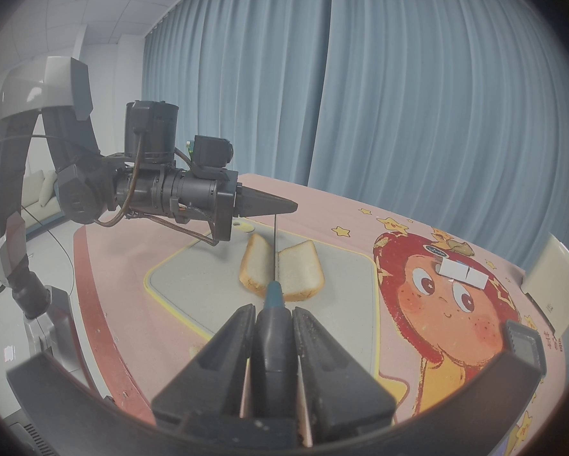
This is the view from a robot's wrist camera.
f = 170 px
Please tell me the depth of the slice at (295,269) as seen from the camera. approx. 19.0 centimeters
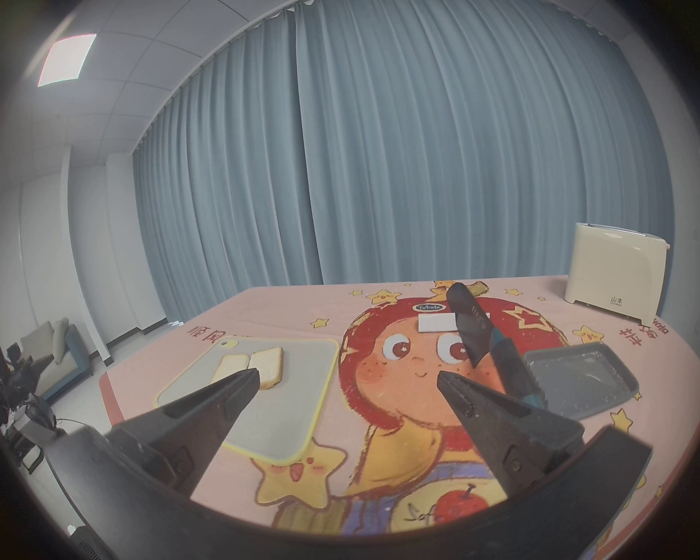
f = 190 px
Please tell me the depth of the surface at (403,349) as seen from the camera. approx. 25.7 centimeters
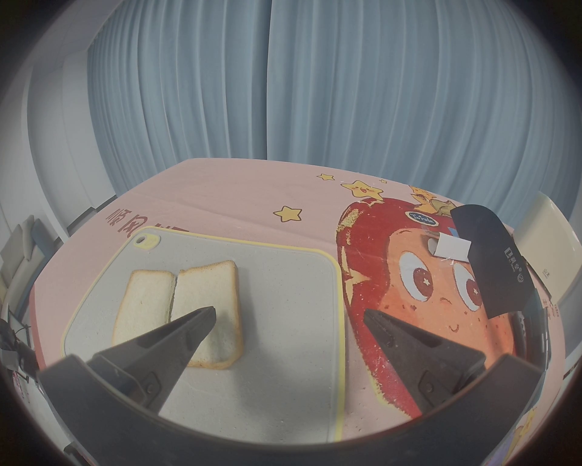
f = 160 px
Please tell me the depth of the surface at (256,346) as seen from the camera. approx. 8.7 centimeters
